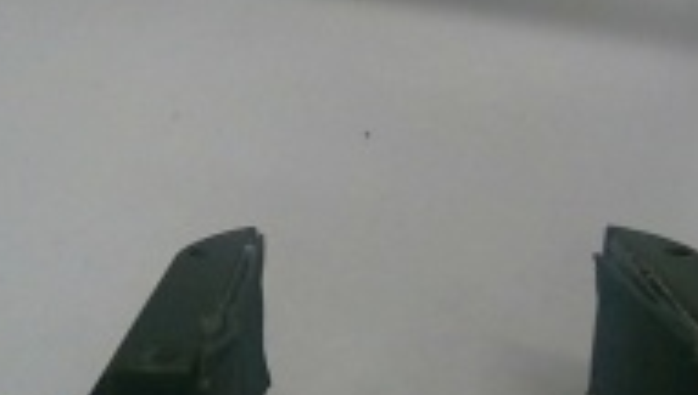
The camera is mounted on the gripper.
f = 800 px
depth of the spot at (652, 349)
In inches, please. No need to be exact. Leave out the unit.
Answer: 3
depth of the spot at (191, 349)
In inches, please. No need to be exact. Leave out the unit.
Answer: 3
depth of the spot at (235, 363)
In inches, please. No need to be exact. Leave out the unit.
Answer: 3
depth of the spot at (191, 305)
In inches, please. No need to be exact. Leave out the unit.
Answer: 3
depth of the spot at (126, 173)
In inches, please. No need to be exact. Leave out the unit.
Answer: 6
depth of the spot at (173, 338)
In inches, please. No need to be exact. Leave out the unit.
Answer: 3
